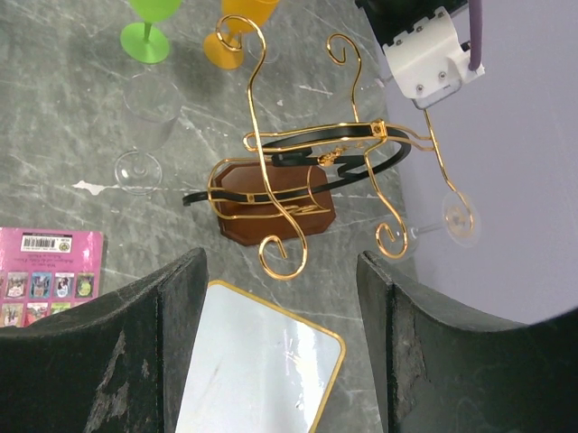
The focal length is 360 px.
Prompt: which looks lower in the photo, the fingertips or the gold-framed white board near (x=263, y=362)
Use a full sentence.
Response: The gold-framed white board near (x=263, y=362) is lower in the photo.

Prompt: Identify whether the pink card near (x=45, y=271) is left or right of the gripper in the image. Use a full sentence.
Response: Relative to the gripper, the pink card near (x=45, y=271) is on the left.

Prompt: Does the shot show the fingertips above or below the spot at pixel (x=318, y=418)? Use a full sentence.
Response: In the shot, the fingertips are above the spot at pixel (x=318, y=418).

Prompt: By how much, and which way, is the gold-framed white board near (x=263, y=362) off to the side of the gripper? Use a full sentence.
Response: For the fingers to line up with the gold-framed white board near (x=263, y=362), the hand should shift 38 millimetres left.

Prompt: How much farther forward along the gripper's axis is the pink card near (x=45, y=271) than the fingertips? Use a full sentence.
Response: Measured along the approach axis, the fingertips are short of the pink card near (x=45, y=271) by 138 millimetres.

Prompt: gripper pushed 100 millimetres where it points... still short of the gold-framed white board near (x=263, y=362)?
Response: No

